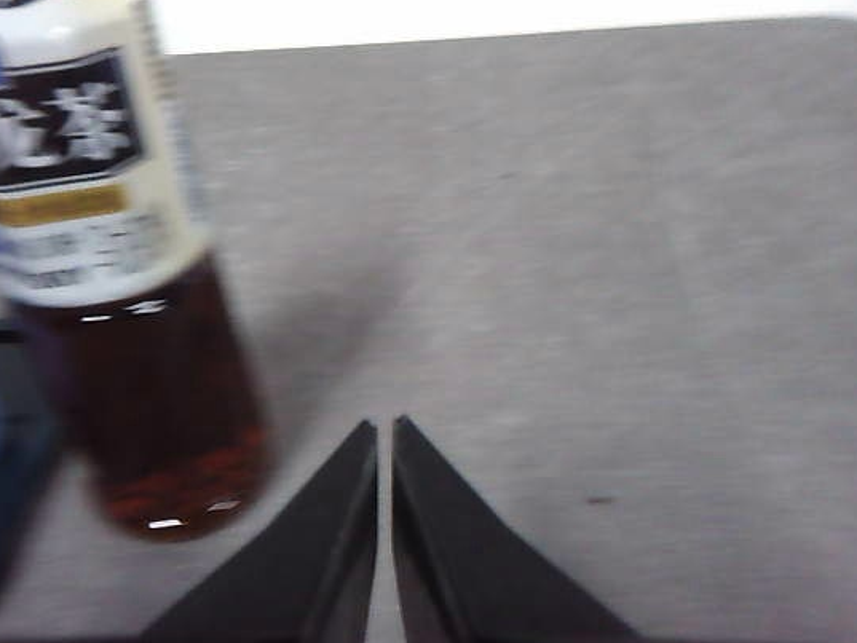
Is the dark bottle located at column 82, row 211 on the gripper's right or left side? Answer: left
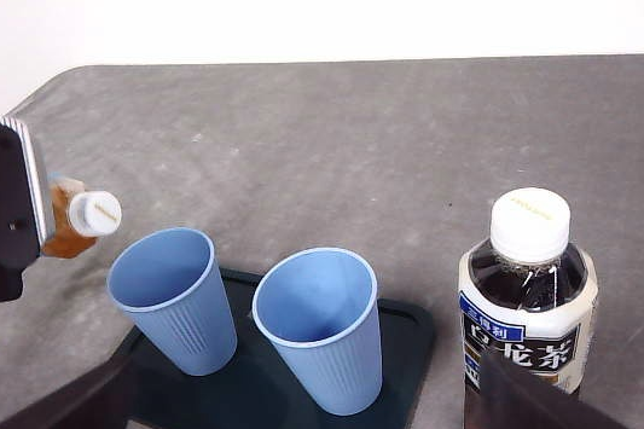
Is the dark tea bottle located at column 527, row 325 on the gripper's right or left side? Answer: right
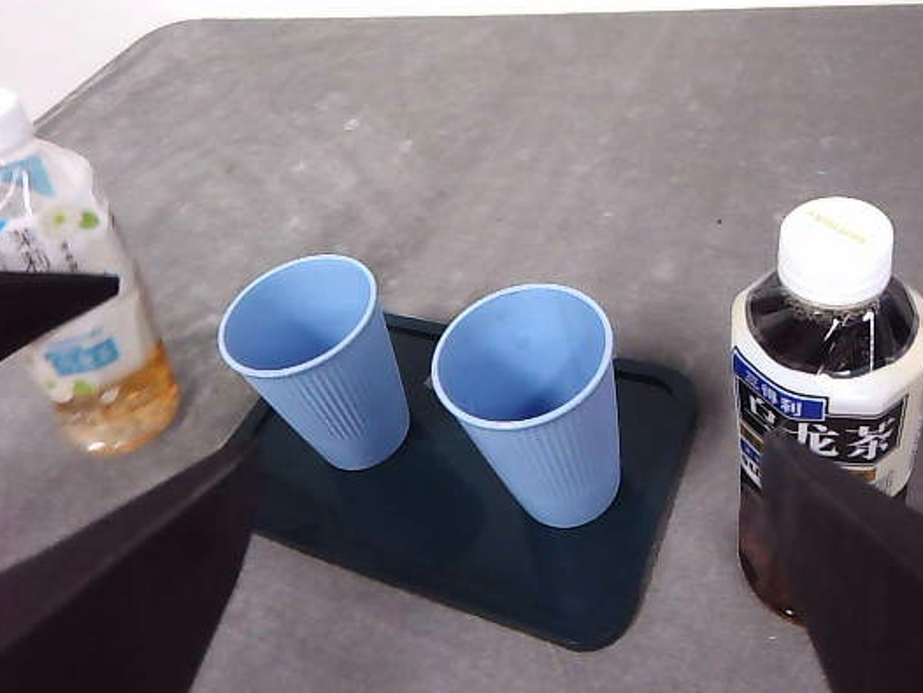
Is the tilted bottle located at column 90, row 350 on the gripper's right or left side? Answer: left
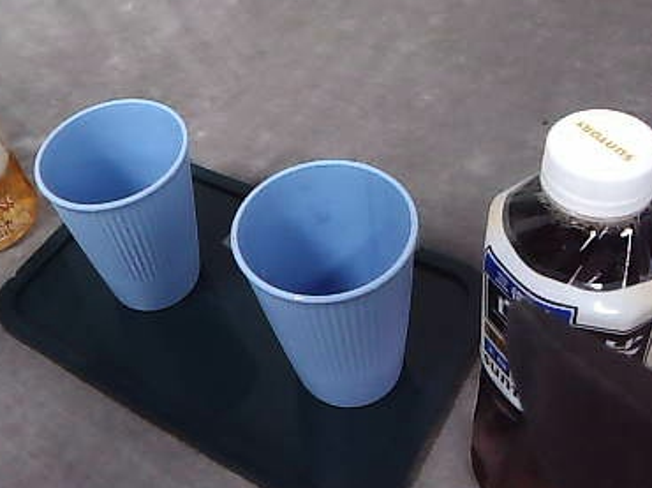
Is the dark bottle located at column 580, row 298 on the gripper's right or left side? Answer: right
